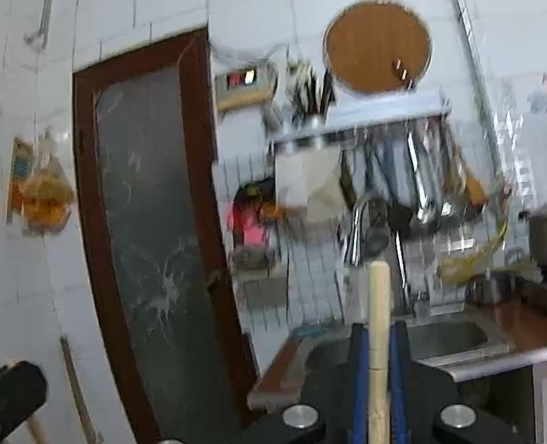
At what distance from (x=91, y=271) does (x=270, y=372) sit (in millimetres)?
988

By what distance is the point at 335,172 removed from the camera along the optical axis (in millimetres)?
1277

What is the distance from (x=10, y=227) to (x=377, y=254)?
1.43m

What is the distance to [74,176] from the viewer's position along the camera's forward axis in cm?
163.4

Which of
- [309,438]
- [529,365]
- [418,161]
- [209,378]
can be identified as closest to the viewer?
[309,438]

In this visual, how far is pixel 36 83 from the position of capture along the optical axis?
1692 mm

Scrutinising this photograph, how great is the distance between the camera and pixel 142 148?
1578mm

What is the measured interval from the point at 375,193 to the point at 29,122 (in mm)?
1523

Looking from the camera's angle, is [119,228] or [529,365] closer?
[529,365]

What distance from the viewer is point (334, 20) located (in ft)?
4.50

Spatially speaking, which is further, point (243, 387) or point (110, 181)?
point (110, 181)

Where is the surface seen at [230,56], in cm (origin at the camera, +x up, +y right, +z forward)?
(59.2, -17.6, 146.9)

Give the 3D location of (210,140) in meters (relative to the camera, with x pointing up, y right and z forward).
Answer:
(0.285, -0.230, 1.491)

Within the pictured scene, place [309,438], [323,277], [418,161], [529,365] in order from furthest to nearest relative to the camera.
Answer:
[323,277]
[418,161]
[529,365]
[309,438]

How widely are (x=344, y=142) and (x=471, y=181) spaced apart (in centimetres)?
41.8

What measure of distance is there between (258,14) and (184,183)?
67.0cm

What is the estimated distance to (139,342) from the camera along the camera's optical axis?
63.18 inches

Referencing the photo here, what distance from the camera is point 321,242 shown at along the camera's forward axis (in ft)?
4.57

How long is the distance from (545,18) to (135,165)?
164.6 cm

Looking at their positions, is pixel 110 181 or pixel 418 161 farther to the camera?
pixel 110 181

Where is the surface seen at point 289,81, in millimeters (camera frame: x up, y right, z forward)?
(472, 41, 1391)

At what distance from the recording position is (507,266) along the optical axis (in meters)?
1.22

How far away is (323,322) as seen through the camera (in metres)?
1.40
